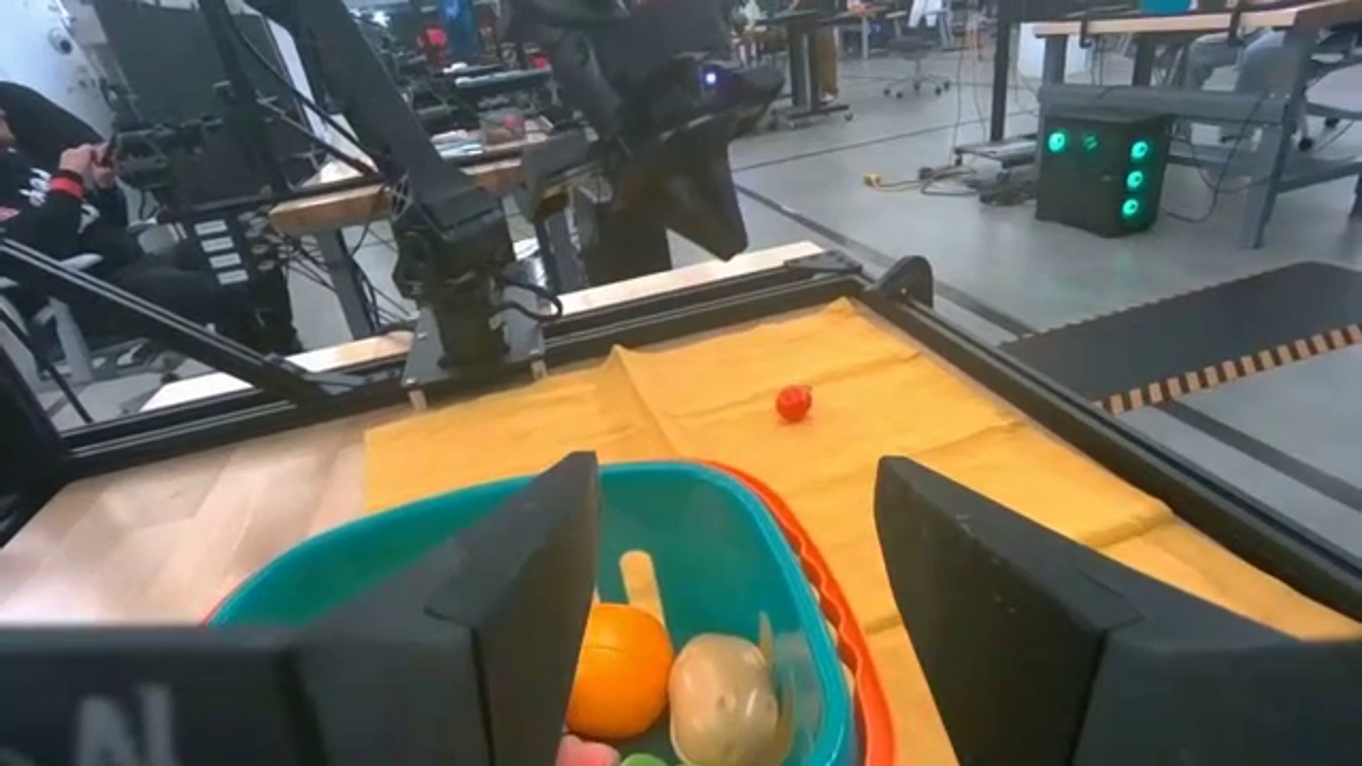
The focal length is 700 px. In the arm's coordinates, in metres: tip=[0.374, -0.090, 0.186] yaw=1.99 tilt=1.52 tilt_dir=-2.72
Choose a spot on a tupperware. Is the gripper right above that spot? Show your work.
Tupperware: at (703, 501)
Spot straight below the gripper: below the image
Offset right in the image ≈ -0.016 m
Offset up in the image ≈ 0.154 m
Image right, in the arm's axes = (cos(yaw), sin(yaw)) = (cos(1.99), sin(1.99)) = (-0.407, 0.913)
Image up, in the arm's axes = (-sin(yaw), cos(yaw)) = (-0.913, -0.407)
Move = offset right × image right + offset up × image up = -0.016 × (-0.407, 0.913) + 0.154 × (-0.913, -0.407) = (-0.134, -0.077) m
Target = tip + move = (0.374, -0.090) + (-0.134, -0.077) = (0.240, -0.167) m
Length of the move = √((-0.134)² + (-0.077)²) = 0.155 m
Lined up (within 0.02 m)? 0.155 ≥ 0.02, so no
